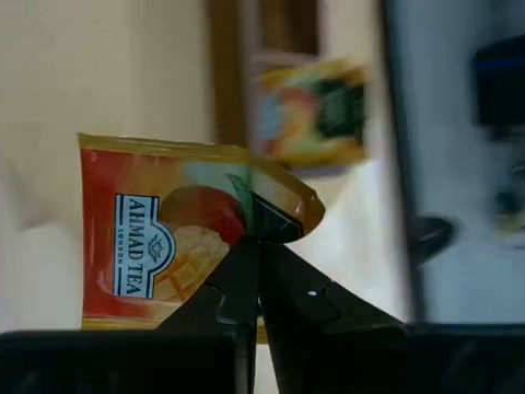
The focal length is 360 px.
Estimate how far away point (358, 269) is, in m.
0.367
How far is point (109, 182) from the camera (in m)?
0.101
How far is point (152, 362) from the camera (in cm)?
3.3
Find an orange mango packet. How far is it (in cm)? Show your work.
Pixel: (179, 196)
Edges: (85, 232), (313, 228)
Apparent span = √((313 − 85)² + (232 − 228)²) = 228 px
Physical span ≈ 6.7 cm
Depth = focal length × physical span / apparent span = 360 × 6.7 / 228 = 10.6 cm
